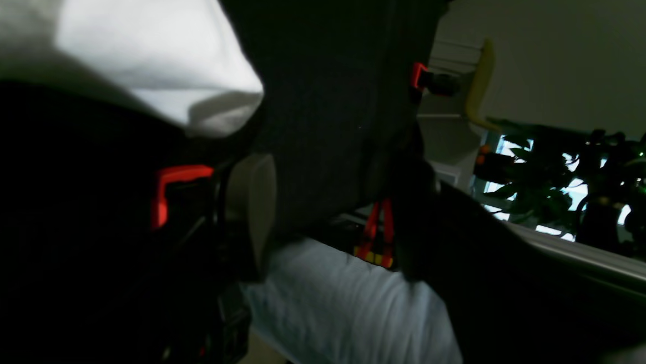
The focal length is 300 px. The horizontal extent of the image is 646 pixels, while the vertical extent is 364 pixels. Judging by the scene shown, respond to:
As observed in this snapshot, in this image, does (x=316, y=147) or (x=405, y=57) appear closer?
(x=316, y=147)

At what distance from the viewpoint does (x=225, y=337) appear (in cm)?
12.9

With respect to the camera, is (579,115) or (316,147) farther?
(579,115)

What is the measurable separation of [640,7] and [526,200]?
0.966 meters

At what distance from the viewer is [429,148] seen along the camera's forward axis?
1.739m

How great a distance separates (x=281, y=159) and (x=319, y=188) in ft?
0.218

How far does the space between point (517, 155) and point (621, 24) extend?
71.8 centimetres

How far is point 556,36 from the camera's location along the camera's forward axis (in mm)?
1391

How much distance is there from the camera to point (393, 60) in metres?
0.312

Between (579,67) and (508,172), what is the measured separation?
1.967ft

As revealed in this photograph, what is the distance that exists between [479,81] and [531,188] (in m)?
0.682

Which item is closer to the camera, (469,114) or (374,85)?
(374,85)

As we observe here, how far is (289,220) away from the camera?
24.3 cm

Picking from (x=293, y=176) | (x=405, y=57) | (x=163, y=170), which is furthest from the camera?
(x=405, y=57)

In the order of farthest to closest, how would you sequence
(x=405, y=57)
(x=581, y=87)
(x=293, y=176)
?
1. (x=581, y=87)
2. (x=405, y=57)
3. (x=293, y=176)

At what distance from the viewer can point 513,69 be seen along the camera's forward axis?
150.3cm

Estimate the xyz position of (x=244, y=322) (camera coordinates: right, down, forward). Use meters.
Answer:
(-0.036, 0.064, 0.139)

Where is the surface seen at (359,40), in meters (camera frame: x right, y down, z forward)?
(0.030, -0.116, 0.248)

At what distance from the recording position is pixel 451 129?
1.669 metres

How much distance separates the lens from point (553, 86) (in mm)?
1456

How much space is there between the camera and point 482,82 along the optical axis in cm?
145.2

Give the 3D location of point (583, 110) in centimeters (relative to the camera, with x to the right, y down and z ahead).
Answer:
(125.6, -34.5, 143.2)

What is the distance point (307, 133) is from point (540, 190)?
182.7 cm
